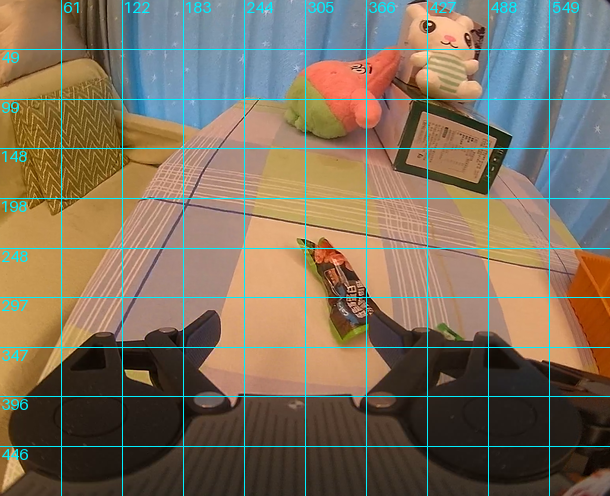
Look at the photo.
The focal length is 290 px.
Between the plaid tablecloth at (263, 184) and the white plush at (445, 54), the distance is 35.6 cm.
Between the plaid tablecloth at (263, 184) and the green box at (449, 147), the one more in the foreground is the plaid tablecloth.
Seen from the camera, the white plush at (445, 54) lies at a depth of 35.2 cm.
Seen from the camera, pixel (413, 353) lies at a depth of 8.3 cm.
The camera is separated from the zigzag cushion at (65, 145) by 65.8 cm.
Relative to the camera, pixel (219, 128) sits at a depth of 46.5 cm.
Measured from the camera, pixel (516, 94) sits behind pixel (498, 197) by 9.9 cm.
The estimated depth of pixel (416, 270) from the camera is 30.0 cm.
